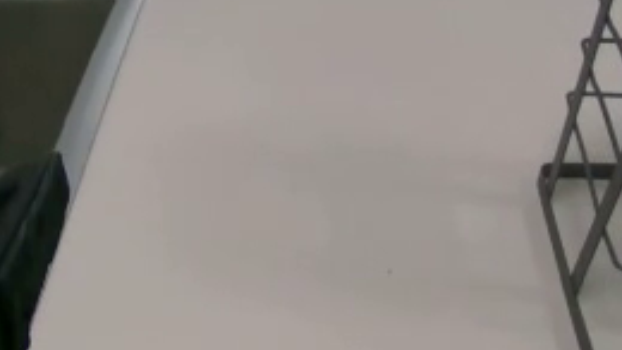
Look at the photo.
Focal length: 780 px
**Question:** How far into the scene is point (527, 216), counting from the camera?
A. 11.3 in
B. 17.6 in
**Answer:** B. 17.6 in

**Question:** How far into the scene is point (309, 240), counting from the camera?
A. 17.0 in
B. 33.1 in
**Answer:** A. 17.0 in

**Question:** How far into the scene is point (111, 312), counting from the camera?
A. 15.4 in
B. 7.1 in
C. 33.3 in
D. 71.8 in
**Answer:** A. 15.4 in

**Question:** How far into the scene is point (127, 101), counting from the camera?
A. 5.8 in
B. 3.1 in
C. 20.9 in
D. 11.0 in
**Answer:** C. 20.9 in

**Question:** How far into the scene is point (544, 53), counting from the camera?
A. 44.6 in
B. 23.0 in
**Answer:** B. 23.0 in

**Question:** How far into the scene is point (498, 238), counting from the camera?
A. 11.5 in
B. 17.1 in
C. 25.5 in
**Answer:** B. 17.1 in

